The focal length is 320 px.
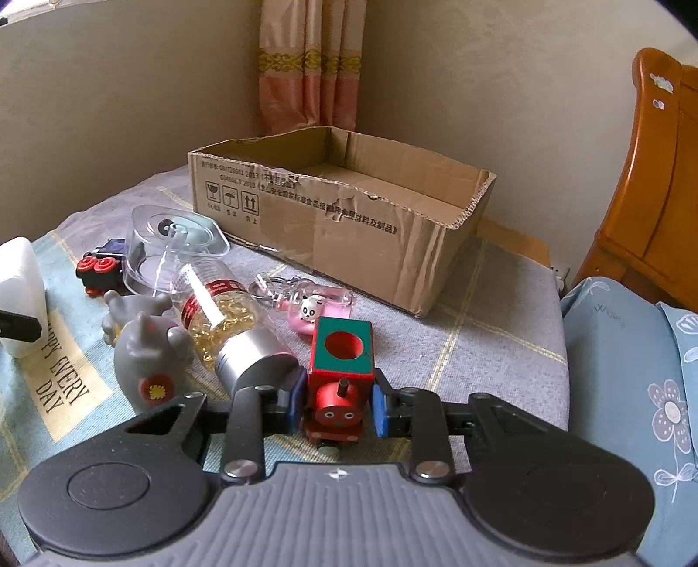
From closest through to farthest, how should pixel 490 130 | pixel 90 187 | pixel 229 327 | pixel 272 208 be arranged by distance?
pixel 229 327, pixel 272 208, pixel 90 187, pixel 490 130

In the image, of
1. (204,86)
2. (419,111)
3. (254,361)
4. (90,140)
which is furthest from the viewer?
(419,111)

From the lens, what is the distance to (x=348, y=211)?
0.711ft

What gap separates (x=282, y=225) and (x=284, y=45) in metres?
0.596

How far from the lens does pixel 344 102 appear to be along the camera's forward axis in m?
0.710

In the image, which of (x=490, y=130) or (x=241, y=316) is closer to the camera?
(x=241, y=316)

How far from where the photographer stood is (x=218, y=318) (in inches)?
6.17

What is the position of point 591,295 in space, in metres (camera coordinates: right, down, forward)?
(0.513, -0.007, 0.510)

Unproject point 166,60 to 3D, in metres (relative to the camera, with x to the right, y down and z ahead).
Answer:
(-0.357, -0.498, 0.470)

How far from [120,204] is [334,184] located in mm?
303

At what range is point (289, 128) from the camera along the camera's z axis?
724 mm

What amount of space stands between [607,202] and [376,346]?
2.808 feet

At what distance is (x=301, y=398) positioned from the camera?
113mm

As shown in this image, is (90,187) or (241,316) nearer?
(241,316)

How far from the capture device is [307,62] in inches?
22.76

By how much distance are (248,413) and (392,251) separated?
16.0 centimetres

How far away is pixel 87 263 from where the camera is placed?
203mm

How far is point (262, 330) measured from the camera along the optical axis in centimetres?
15.3

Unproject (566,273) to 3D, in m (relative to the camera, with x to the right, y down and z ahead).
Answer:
(0.672, -0.077, 0.782)

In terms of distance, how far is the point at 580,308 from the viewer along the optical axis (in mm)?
537

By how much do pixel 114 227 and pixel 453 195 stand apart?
424 mm

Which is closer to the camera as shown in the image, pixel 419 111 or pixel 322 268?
pixel 322 268

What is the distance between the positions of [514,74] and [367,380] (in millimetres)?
905
